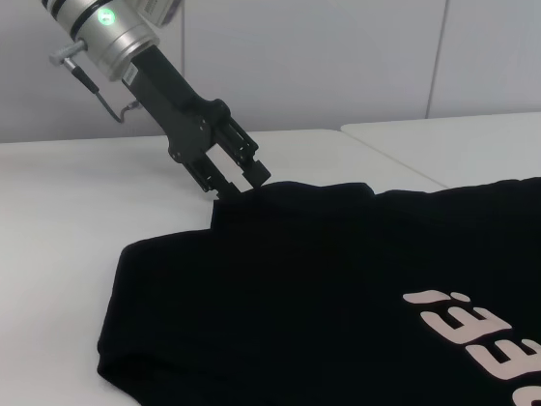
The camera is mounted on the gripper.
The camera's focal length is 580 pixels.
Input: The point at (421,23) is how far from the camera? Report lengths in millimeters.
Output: Estimated at 899 millimeters.
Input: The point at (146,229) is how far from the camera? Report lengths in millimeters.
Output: Estimated at 520 millimeters.
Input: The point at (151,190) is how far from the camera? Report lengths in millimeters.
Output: Estimated at 603 millimeters.
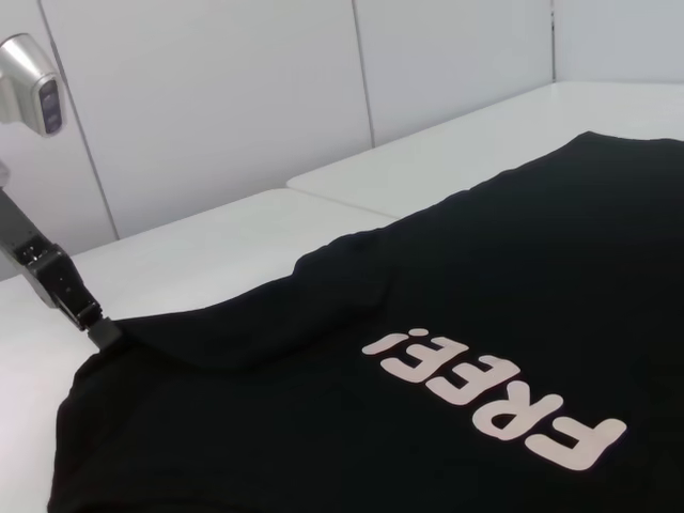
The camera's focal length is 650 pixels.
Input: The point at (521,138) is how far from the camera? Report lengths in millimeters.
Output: Estimated at 888 millimeters.
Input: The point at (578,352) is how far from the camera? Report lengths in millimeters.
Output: Estimated at 403 millimeters.
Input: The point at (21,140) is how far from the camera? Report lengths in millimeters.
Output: Estimated at 758 millimeters.
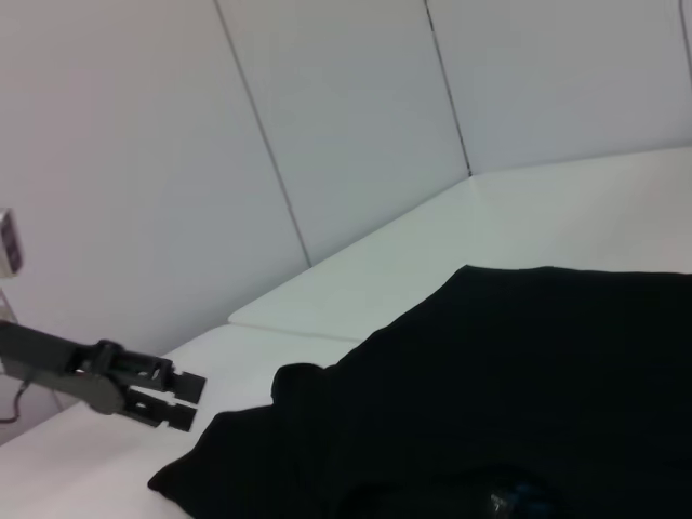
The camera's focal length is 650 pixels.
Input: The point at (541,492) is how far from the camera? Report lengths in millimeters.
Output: Estimated at 369 millimeters.
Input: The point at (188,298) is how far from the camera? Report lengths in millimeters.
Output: Estimated at 905 millimeters.
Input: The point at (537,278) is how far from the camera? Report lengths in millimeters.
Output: Estimated at 660 millimeters.
